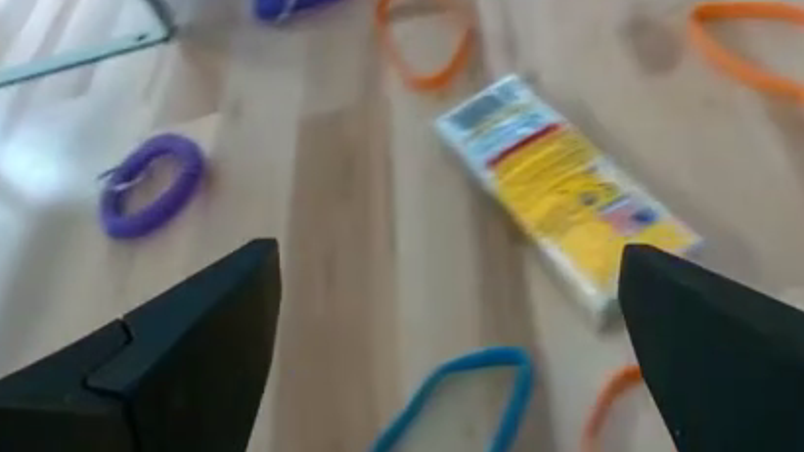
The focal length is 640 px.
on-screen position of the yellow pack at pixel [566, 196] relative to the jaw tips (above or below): Above.
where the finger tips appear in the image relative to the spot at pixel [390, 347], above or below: Above.
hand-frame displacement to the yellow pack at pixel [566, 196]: 45 mm to the right, 21 mm down, 92 mm forward.
